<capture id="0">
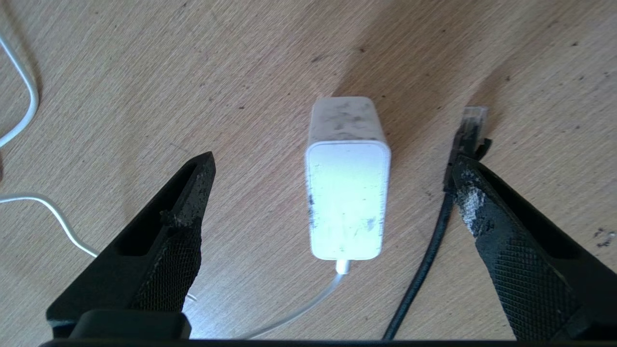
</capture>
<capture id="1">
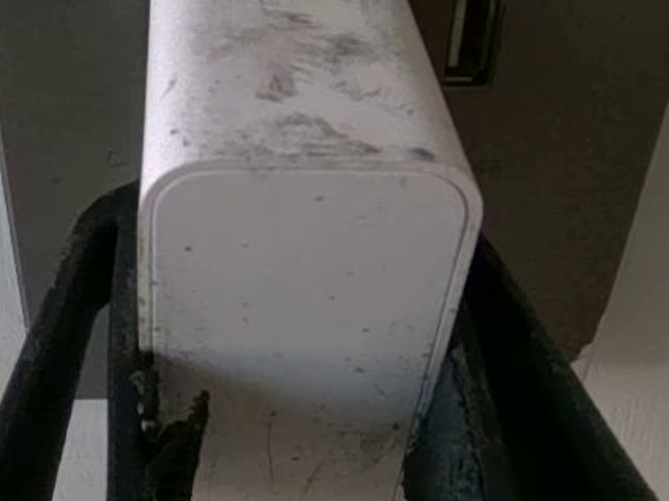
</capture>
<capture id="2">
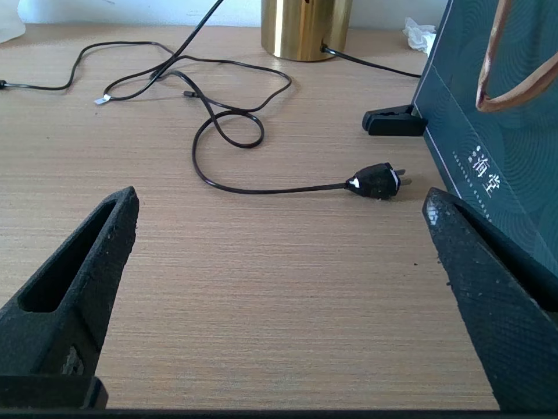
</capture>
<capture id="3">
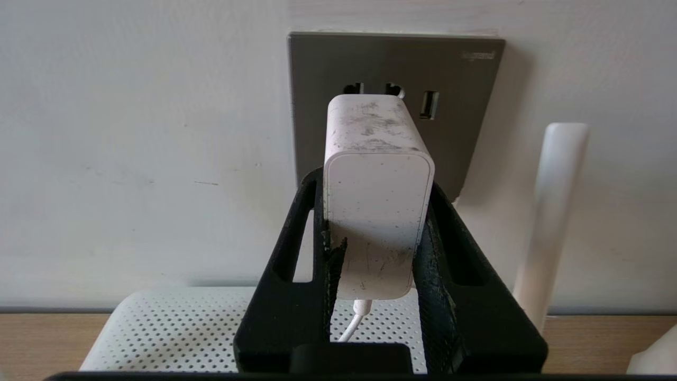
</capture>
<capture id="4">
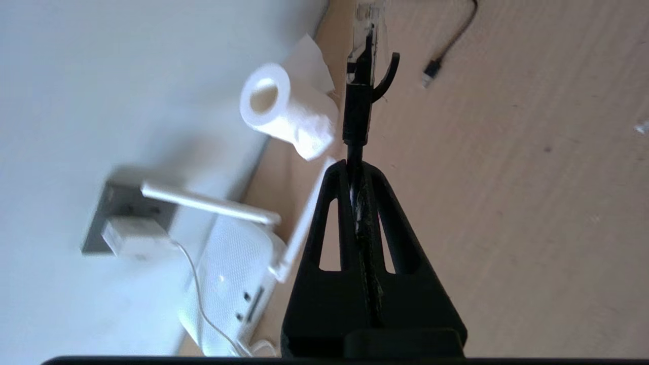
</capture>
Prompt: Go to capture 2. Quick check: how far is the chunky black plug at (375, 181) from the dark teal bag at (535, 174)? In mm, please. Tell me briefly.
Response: 110 millimeters

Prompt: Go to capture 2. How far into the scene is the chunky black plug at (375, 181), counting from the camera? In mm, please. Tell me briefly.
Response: Roughly 321 millimeters.

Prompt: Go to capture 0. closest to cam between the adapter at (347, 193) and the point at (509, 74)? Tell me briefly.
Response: The adapter at (347, 193), by the look of it.

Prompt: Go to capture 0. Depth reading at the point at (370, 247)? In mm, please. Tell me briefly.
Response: It's about 105 millimeters away.

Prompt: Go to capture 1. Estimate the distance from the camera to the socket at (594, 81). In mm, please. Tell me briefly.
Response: It's about 134 millimeters away.

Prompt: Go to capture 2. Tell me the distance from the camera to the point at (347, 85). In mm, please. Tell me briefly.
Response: Depth: 463 millimeters.

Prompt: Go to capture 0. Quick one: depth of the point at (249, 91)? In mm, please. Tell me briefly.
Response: I'd say 154 millimeters.

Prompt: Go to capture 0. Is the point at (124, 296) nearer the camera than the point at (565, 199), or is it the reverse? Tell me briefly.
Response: Looks like the point at (124, 296).

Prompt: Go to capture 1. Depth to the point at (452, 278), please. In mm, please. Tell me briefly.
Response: It's about 97 millimeters away.

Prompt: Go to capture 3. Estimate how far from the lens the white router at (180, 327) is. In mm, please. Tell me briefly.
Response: It's 196 millimeters away.

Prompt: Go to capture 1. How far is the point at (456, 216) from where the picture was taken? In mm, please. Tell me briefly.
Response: 93 millimeters.

